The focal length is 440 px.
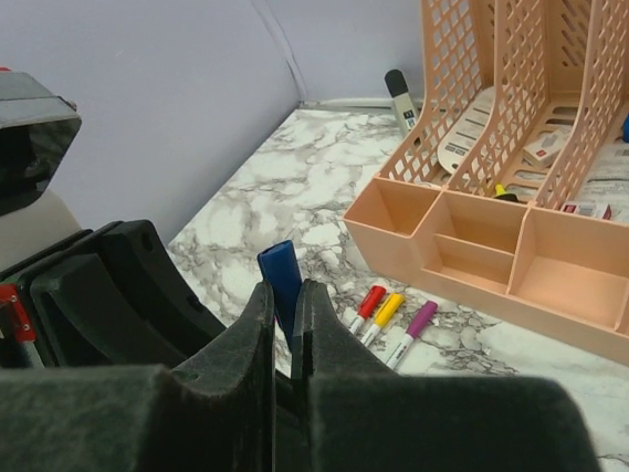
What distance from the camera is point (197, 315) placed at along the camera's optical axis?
0.178 metres

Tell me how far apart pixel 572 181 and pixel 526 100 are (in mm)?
129

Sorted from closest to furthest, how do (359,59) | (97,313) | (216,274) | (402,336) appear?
(97,313) < (402,336) < (216,274) < (359,59)

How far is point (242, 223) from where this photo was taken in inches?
25.93

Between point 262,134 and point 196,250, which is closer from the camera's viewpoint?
point 196,250

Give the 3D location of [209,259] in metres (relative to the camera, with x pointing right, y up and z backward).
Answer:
(-0.154, -0.034, -0.636)

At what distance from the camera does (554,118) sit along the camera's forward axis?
533mm

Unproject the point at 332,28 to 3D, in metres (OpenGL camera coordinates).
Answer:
(0.028, 0.333, -0.697)

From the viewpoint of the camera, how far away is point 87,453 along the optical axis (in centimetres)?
3.1

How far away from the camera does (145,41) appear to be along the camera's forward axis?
2.092 ft

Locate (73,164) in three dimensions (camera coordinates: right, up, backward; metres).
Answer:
(-0.342, 0.102, -0.611)

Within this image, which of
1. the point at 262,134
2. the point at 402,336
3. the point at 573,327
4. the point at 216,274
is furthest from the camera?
the point at 262,134

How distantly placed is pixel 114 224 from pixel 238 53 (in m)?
0.653

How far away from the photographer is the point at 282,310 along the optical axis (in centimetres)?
13.1

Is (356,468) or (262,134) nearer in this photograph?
(356,468)

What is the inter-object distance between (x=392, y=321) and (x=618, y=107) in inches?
13.76

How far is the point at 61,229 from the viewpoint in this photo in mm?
164

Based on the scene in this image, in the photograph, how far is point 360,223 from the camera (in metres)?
0.426

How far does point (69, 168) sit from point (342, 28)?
1.513 feet

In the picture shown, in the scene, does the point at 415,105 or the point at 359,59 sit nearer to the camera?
the point at 415,105

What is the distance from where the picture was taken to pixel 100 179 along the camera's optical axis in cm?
64.0

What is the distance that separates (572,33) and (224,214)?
51.6 cm
